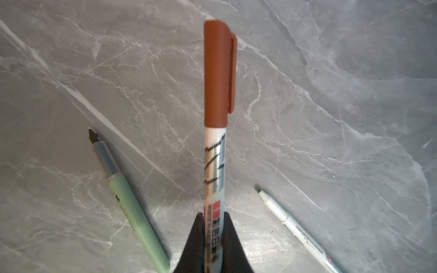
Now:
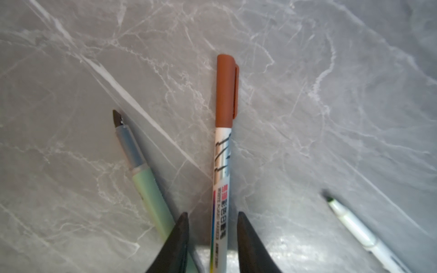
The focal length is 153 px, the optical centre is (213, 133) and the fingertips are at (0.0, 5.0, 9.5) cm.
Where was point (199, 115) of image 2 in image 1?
[163, 132]
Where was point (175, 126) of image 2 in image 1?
[144, 141]
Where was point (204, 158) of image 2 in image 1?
[167, 165]
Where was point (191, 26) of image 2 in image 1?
[156, 63]
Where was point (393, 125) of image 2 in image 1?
[298, 137]
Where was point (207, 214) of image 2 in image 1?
[170, 210]
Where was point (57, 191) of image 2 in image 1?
[30, 203]
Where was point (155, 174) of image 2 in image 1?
[128, 181]
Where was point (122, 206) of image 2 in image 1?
[96, 211]
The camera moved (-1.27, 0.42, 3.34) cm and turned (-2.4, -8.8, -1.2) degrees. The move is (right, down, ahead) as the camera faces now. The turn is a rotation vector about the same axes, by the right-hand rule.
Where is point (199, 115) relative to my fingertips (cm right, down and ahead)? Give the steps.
Match in image 1: (163, 132)
Lens distortion: small
With the camera's turn undone = (163, 132) rotated by (2.4, 8.8, 1.2) degrees = (188, 125)
Shift in x = 188 - 199 = -11 px
Pixels from centre = 188 - 213 = -25 px
Depth = (focal length * move right - pixels from centre * move ahead) / shift = (153 * (-1.27) - (-25) * 3.34) / (-11) = (-194.31 - (-83.5)) / (-11) = -110.81 / (-11) = 10.1 cm
Right of the camera = (x - centre x) * depth / focal length = (199 - 213) * 10.1 / 153 = -0.9 cm
Down from the camera = (y - centre y) * depth / focal length = (115 - 133) * 10.1 / 153 = -1.2 cm
Offset = (right, down, depth) - fingertips = (-0.9, -1.2, 10.1) - (0.0, 5.0, 9.5) = (-0.9, -6.2, 0.6) cm
If I closed now, would that point be between the fingertips? no
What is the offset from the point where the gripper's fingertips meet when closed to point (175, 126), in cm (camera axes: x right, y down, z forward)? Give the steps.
Match in image 1: (144, 141)
Lens distortion: small
With the camera's turn undone = (144, 141) rotated by (2.4, 8.8, 1.2) degrees = (171, 133)
Shift in y = 133 - 126 = 7 px, too small to triangulate
Estimated depth: about 10.5 cm
Right of the camera = (x - centre x) * depth / focal length = (175 - 213) * 10.5 / 153 = -2.6 cm
Down from the camera = (y - centre y) * depth / focal length = (126 - 133) * 10.5 / 153 = -0.5 cm
Offset = (right, down, depth) - fingertips = (-2.6, -0.5, 10.5) - (0.0, 5.0, 9.5) = (-2.6, -5.5, 1.0) cm
If I closed now, would that point be between the fingertips? no
